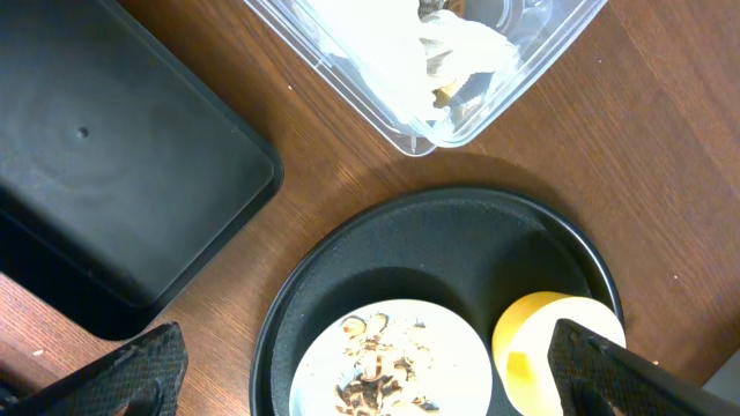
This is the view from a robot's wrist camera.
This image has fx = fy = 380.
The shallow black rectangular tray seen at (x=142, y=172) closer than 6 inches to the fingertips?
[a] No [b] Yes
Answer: a
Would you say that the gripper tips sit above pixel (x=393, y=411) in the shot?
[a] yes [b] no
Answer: a
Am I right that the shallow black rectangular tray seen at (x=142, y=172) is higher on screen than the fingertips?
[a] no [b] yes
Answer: b
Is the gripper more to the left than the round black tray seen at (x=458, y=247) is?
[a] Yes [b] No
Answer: a
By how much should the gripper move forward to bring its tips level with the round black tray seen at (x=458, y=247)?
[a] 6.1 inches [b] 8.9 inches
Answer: b
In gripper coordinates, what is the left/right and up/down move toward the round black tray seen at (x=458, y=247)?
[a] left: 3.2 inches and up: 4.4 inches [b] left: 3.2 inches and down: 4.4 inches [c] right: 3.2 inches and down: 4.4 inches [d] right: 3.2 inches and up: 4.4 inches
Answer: c
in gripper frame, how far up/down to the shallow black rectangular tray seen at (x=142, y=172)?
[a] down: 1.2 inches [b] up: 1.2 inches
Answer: a
